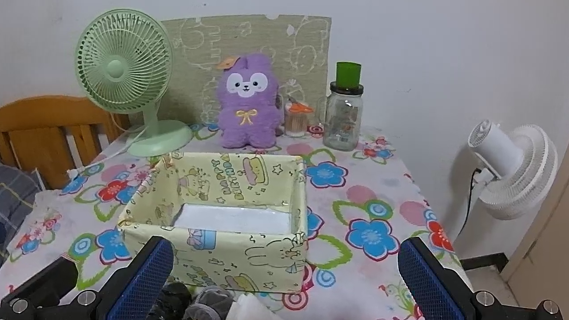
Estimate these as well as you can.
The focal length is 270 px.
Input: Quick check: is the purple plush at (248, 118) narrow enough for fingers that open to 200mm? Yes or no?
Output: yes
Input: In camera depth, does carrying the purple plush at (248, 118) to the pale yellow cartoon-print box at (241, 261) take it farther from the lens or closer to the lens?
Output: closer
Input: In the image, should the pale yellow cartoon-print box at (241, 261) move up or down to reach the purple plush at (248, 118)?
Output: up
